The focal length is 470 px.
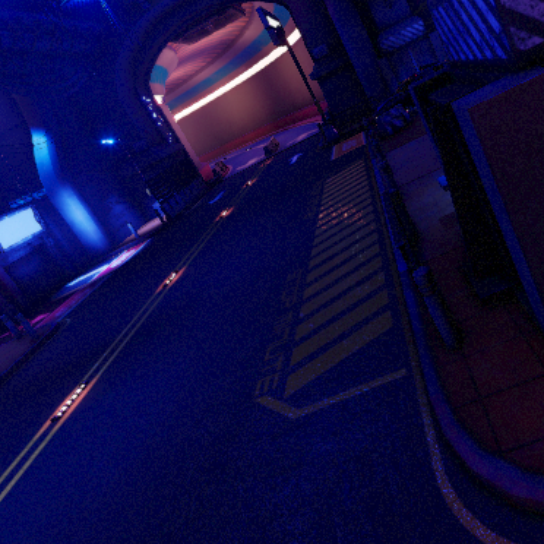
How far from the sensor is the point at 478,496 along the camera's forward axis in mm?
3954

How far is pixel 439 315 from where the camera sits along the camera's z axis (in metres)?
5.23

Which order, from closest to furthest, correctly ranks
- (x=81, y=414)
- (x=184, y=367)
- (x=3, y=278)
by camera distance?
(x=184, y=367)
(x=81, y=414)
(x=3, y=278)

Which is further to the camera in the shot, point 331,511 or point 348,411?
point 348,411

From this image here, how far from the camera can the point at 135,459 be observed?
7.66 m

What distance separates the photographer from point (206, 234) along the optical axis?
68.7ft

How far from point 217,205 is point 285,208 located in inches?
412

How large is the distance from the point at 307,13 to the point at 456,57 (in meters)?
26.9

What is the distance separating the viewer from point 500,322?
532 cm

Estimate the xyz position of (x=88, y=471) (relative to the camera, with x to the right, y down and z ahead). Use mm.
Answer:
(-2771, 3065, 8140)

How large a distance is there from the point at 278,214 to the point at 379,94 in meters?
14.9

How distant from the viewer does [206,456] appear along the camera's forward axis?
6.69 meters

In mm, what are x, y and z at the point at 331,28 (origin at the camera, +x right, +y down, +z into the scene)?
(3907, -15901, 28978)

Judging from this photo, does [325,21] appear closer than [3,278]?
No

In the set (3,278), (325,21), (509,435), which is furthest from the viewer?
(325,21)

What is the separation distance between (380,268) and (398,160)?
23.6 ft

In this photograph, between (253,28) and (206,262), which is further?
(253,28)

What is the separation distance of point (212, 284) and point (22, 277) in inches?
718

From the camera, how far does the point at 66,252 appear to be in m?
30.3

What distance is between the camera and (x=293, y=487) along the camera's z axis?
209 inches

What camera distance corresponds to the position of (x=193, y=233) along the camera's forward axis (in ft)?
75.3

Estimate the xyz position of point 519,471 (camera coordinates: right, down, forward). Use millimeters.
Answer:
(2035, 1621, 3700)

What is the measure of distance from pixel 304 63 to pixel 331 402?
46860mm
